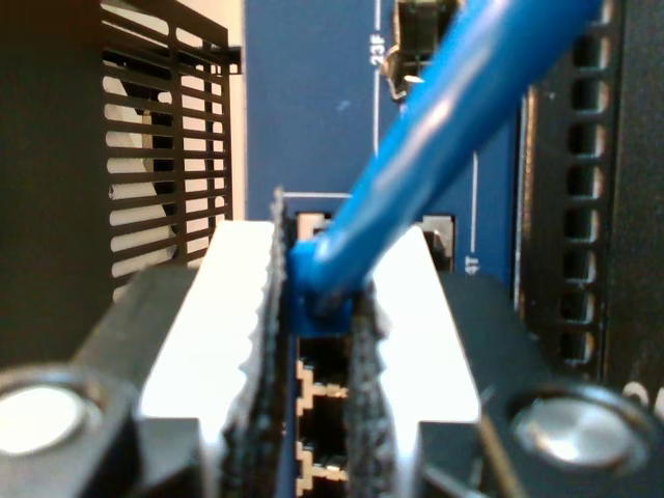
### How distant is the point at column 514, row 269 from the point at column 267, row 112?
1) 0.05 m
2) 0.03 m
1)

### The point at column 129, row 204 further away than the point at column 267, row 112?
1) No
2) Yes
2)

### How far is the point at column 514, row 269 from me, looking through this camera?
1) 0.46 m
2) 0.10 m
3) 0.05 m
4) 0.22 m
2)

### How far is the blue switch located at column 311, row 93 to the point at column 601, row 223?
1) 0.09 m
2) 0.03 m
3) 0.05 m
3)

### Please tell me the depth of the point at column 601, row 223 as seen from the camera.
1) 0.14 m
2) 0.09 m
2)

### Range to the blue switch located at column 311, row 93?
1) 0.07 m
2) 0.11 m
3) 0.18 m
2)

### Measure how far the point at column 14, row 240 and the point at column 129, row 204 are from each other.
1) 0.52 m
2) 0.11 m
3) 0.23 m
2)

